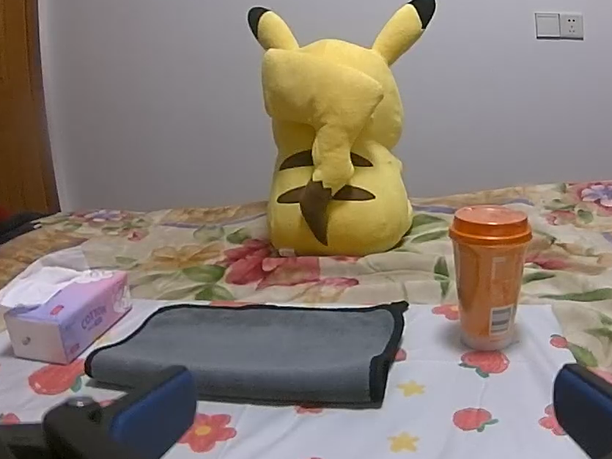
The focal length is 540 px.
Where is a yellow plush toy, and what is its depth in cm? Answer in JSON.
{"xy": [332, 97], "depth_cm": 80.6}
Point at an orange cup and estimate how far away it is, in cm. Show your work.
Location: (491, 235)
Edges: (456, 277), (522, 277)
Size in the image = 522 - 456 = 66 px
True size ≈ 6.6 cm
Depth = focal length · true size / size in the image = 540 · 6.6 / 66 = 54.0 cm
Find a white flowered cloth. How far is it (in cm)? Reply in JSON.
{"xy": [462, 438], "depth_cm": 41.1}
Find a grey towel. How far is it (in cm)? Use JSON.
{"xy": [263, 355], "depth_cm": 52.5}
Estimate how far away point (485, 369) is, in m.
0.511
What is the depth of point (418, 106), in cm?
183.5
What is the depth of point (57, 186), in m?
2.019
